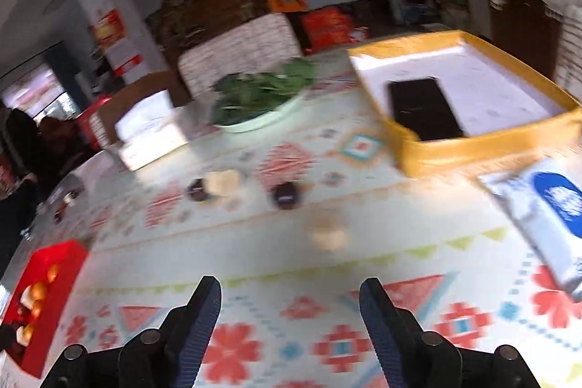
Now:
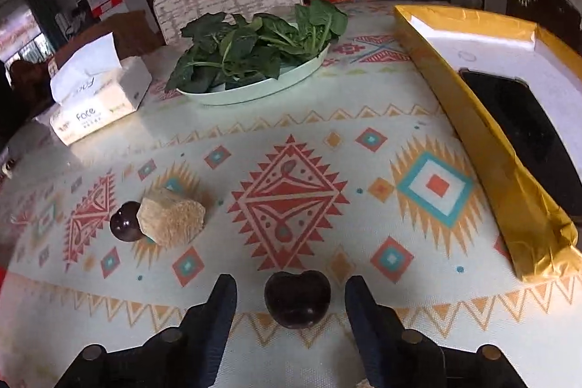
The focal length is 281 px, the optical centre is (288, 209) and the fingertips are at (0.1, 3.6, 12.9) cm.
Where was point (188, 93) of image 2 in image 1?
[223, 126]
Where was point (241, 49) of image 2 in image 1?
[251, 96]
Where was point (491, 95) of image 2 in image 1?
[403, 93]
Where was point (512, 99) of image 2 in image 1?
[419, 91]
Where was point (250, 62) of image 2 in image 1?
[258, 103]
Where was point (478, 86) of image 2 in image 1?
[396, 90]
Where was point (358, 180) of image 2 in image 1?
[319, 152]
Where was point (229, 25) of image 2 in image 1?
[242, 81]
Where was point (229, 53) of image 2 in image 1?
[244, 99]
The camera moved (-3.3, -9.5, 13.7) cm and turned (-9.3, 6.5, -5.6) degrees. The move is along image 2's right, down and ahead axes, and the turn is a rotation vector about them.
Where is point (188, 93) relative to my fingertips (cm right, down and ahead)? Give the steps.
In image 1: (223, 126)
Lens distortion: too large to triangulate
Estimated depth ≈ 24.6 cm
Right of the camera ≈ -9.8 cm
Down from the camera ≈ -11.4 cm
Offset = (right, down, depth) - fingertips = (-9.8, -11.4, 24.6) - (0.1, 3.6, 12.9) = (-9.9, -15.0, 11.7) cm
Between the fingers? no
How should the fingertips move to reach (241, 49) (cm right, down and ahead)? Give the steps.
In image 1: (251, 96)
Lens distortion: too large to triangulate
Estimated depth ≈ 20.1 cm
Right of the camera ≈ -3.9 cm
Down from the camera ≈ -13.1 cm
Offset = (right, down, depth) - fingertips = (-3.9, -13.1, 20.1) - (0.1, 3.6, 12.9) = (-4.0, -16.7, 7.2) cm
Between the fingers? no
